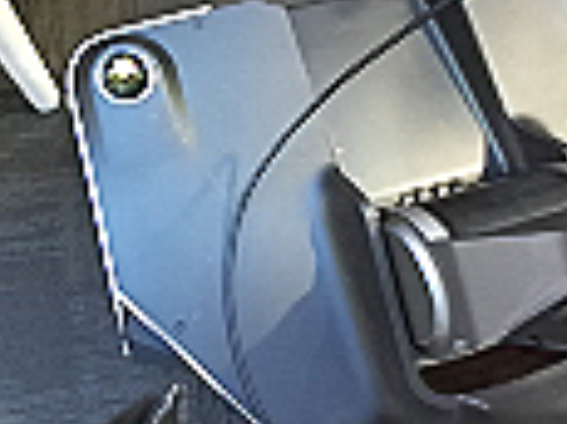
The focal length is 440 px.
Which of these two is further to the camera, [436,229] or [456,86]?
[456,86]

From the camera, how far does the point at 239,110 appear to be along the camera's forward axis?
0.42 m

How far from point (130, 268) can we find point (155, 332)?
0.197 ft

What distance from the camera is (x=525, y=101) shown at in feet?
1.60

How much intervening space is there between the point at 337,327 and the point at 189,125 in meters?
0.23

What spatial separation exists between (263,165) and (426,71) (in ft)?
0.77

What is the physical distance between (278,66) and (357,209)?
16.2 cm

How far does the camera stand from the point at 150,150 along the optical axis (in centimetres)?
39.2

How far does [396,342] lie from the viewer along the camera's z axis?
1.257 feet

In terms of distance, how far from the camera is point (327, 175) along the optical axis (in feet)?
1.40

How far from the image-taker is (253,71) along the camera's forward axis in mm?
432

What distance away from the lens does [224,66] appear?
0.43m

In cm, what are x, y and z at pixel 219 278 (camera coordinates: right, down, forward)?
(-5.8, 5.9, 38.8)

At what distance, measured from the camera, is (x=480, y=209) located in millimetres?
359

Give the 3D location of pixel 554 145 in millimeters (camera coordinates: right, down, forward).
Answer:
(274, -68, 482)

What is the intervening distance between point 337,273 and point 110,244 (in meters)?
0.20

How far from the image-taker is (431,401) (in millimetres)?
380

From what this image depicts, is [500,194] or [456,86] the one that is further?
[456,86]

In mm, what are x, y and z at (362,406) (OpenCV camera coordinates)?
(68, 170, 392)

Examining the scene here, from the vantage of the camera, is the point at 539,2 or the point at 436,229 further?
the point at 539,2

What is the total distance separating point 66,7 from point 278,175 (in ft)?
1.76
